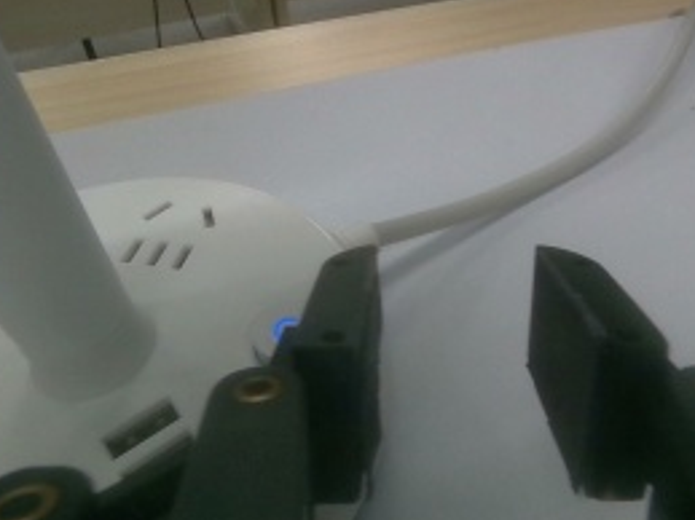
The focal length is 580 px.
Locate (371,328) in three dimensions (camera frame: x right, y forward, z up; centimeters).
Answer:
(0.4, 8.8, -1.0)

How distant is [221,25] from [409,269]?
1.282 meters

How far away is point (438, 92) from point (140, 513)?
8.06 inches

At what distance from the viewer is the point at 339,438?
0.080 m

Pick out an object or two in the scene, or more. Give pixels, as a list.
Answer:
- pale cord (556, 162)
- small blue light (280, 331)

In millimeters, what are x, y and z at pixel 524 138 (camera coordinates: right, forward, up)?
(67, 213, 46)

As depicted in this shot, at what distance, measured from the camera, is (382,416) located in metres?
0.142

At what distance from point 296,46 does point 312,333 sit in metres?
0.265

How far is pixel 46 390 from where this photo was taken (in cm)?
11.7

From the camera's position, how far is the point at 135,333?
119mm

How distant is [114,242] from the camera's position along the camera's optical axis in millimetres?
148

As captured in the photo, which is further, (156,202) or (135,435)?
(156,202)

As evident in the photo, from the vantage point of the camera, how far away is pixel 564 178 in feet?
0.637

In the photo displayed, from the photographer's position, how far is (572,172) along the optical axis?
0.642 feet

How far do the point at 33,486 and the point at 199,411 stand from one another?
0.052 meters

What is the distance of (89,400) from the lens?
11.7 centimetres

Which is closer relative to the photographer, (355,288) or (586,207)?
(355,288)

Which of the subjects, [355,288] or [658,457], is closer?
[658,457]
